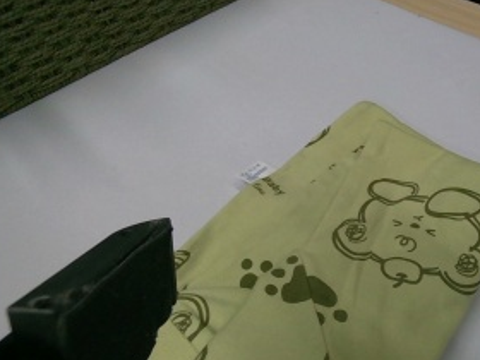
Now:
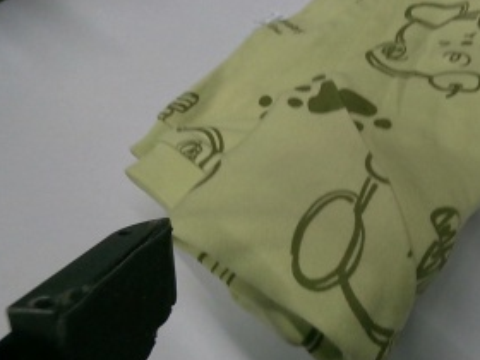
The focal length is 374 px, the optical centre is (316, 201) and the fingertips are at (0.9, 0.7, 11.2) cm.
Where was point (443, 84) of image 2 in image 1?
[391, 273]
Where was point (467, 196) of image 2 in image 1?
out of view
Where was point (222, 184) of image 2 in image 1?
out of view
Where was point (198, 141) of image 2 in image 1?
[188, 313]
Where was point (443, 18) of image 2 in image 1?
[398, 195]
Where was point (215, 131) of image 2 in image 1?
[202, 300]
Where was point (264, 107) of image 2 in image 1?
[245, 270]
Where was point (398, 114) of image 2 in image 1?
[354, 304]
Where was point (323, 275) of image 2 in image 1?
out of view
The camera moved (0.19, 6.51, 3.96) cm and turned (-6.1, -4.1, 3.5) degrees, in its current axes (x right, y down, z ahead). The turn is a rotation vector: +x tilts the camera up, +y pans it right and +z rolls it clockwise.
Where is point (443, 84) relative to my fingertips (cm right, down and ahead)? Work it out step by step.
Match in image 1: (391, 273)
Lens distortion: small
Without the rotation = (391, 273) rotated by (6.1, 4.1, -3.5) degrees = (421, 228)
Parallax in y = 228 - 84 = 144 px
Pixels from centre = 228 - 201 = 27 px
Depth = (focal length * move down - pixels from centre * move ahead) / parallax = (374 * 6.51 - 27 * 3.96) / 144 = (2434.74 - 106.92) / 144 = 2327.82 / 144 = 16.2 cm
Right of the camera = (x - centre x) * depth / focal length = (443 - 316) * 16.2 / 374 = 5.5 cm
Down from the camera = (y - centre y) * depth / focal length = (84 - 201) * 16.2 / 374 = -5.1 cm
Offset = (right, down, depth) - fingertips = (5.5, -5.1, 16.2) - (0.9, 0.7, 11.2) = (4.6, -5.8, 5.0) cm
Is that point where the fingertips would close? no
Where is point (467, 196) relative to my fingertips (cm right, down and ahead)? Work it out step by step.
Match in image 1: out of view, so can't triangulate
Depth ~ 12.6 cm
Right of the camera = (x - centre x) * depth / focal length = (467 - 316) * 12.6 / 374 = 5.1 cm
Down from the camera = (y - centre y) * depth / focal length = (196 - 201) * 12.6 / 374 = -0.2 cm
Offset = (right, down, depth) - fingertips = (5.1, -0.2, 12.6) - (0.9, 0.7, 11.2) = (4.2, -0.9, 1.4) cm
Is that point where the fingertips would close? no
